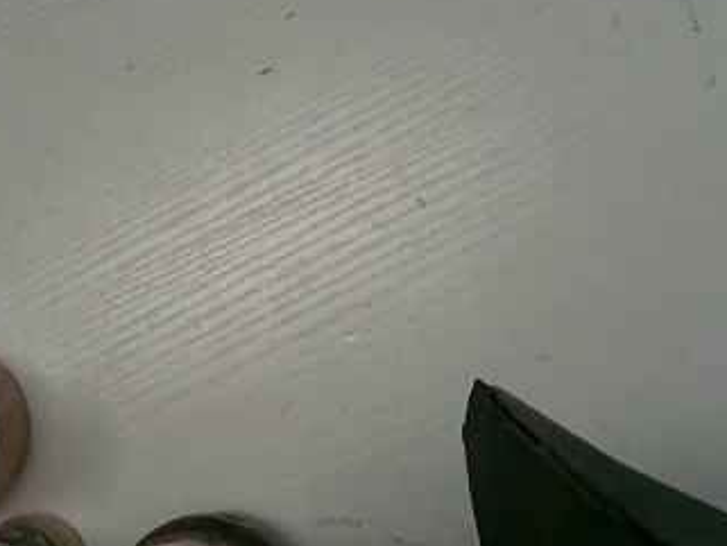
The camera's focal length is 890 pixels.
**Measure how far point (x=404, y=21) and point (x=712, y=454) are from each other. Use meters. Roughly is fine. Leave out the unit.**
0.18

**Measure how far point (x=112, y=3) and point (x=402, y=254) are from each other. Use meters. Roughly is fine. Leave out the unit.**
0.14

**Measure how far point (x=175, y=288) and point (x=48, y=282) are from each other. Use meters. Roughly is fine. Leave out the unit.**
0.05

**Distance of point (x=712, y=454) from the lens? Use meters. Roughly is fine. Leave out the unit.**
0.29

